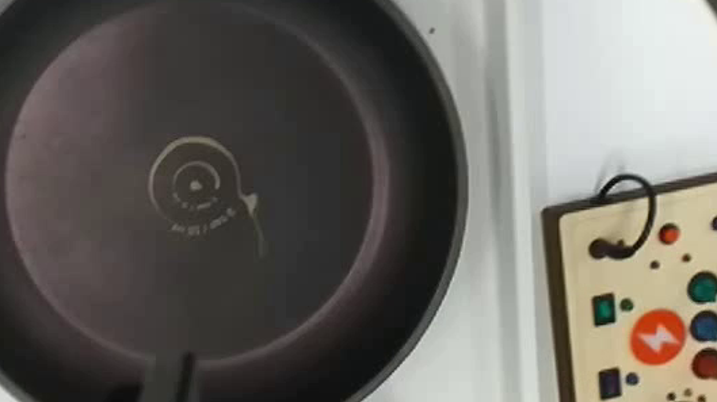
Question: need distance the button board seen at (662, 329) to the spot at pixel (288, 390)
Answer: 9.7 inches

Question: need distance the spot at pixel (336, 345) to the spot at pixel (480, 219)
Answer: 4.9 inches

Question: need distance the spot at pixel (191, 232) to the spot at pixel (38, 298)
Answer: 4.0 inches

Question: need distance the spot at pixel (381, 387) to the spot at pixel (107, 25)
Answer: 11.3 inches

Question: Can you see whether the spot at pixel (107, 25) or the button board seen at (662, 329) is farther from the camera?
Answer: the button board seen at (662, 329)

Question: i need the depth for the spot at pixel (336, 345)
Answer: 24.1 inches

